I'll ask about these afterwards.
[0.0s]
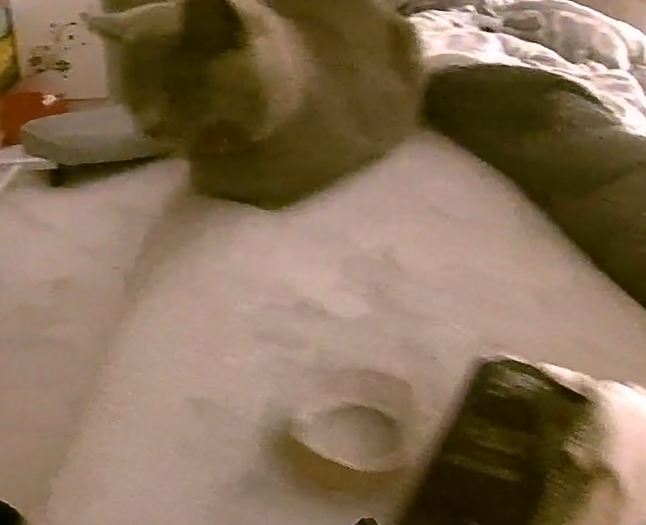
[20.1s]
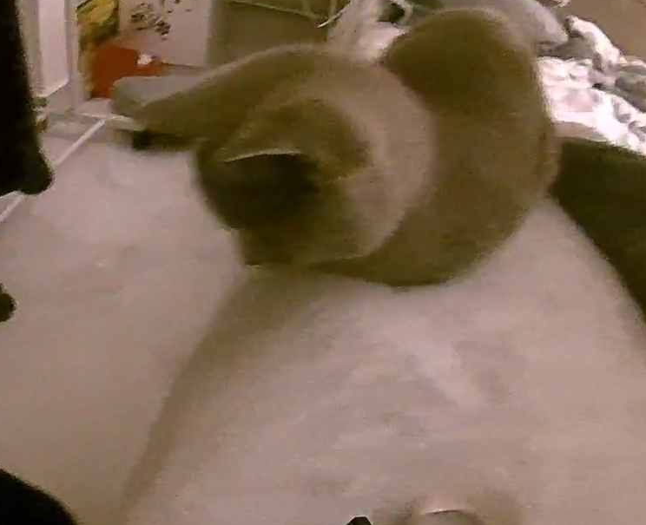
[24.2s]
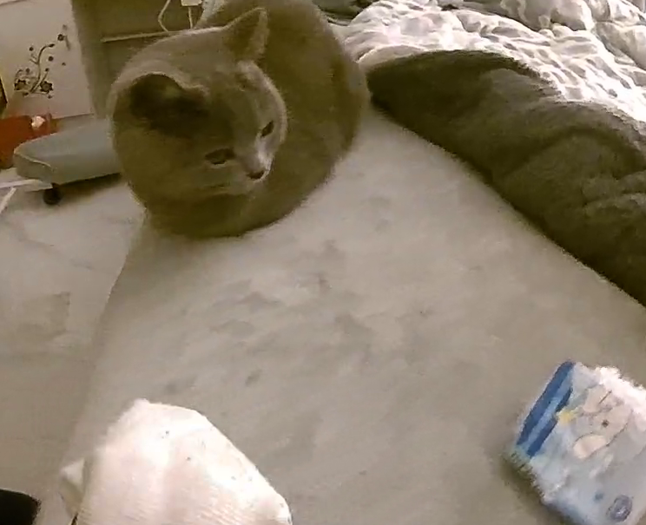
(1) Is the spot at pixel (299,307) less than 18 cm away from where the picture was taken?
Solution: no
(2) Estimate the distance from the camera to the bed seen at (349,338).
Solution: It's roughly 28.9 cm from the lens.
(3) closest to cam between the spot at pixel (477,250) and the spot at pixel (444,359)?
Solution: The spot at pixel (444,359), it seems.
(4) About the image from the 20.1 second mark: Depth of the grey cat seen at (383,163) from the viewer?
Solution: 22.5 cm.
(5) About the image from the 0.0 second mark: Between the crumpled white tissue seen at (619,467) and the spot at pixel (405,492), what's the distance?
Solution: About 8.0 cm.
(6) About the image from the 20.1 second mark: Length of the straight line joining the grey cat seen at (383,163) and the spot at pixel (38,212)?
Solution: Approximately 95.5 cm.
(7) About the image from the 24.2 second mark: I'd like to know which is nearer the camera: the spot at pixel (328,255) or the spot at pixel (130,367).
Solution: The spot at pixel (130,367) is closer to the camera.
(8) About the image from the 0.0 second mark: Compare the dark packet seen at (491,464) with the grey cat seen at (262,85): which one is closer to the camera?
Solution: The dark packet, I think.
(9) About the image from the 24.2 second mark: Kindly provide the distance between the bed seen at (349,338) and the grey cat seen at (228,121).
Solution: Looks like 14.1 cm.
